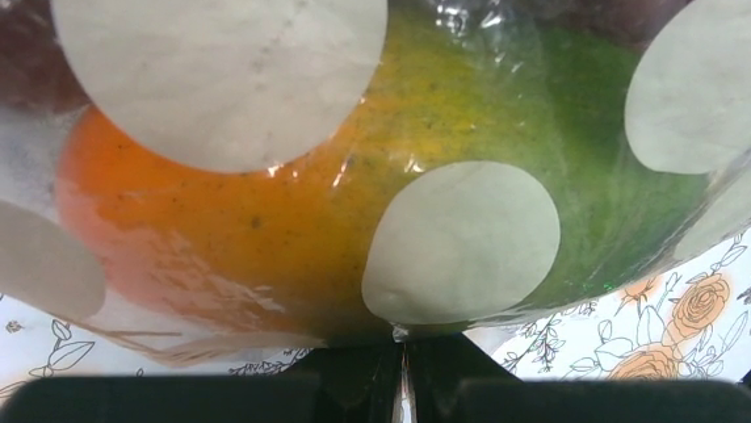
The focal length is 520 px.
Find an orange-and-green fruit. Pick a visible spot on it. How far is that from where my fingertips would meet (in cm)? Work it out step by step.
Where the fingertips would meet: pixel (405, 286), depth ≈ 14.9 cm
Orange-and-green fruit: pixel (260, 251), depth ≈ 6.8 cm
Ahead = object depth − fingertip depth = 6.8 − 14.9 = -8.1 cm
Right of the fingertips ≈ -1.8 cm
Down from the fingertips ≈ -1.4 cm
Distance = √(ahead² + right² + down²) = √((-8.1)² + (-1.8)² + (-1.4)²) = 8.4 cm
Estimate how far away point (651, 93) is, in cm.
6.5
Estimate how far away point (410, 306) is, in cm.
8.0
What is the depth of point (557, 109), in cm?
6.4
